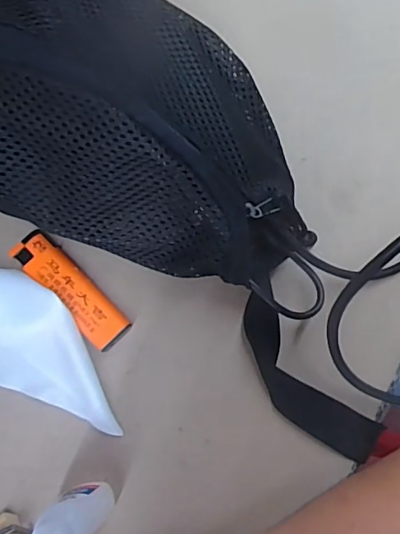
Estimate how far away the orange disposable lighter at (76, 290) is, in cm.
29.6
